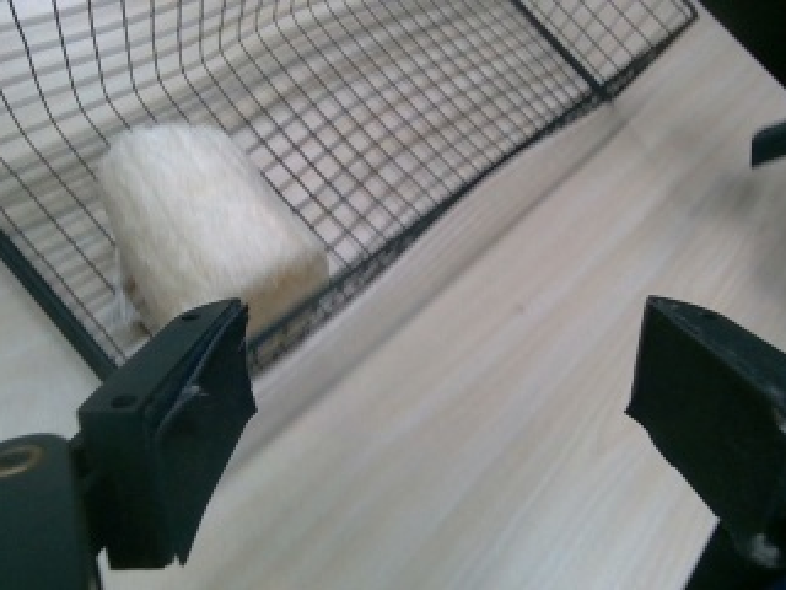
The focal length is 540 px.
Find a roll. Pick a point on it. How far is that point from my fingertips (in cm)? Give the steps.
Where the fingertips would meet: pixel (436, 330), depth ~ 11.4 cm
Roll: pixel (202, 232), depth ~ 17.3 cm
Forward = object depth - fingertip depth = 17.3 - 11.4 = 5.9 cm
Right of the fingertips ~ -7.1 cm
Down from the fingertips ~ -2.8 cm
Distance = sqrt(forward**2 + right**2 + down**2) = sqrt(5.9**2 + (-7.1)**2 + (-2.8)**2) = 9.6 cm
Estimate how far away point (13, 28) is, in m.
0.246
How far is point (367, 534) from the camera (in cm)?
21.8
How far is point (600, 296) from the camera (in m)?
0.310
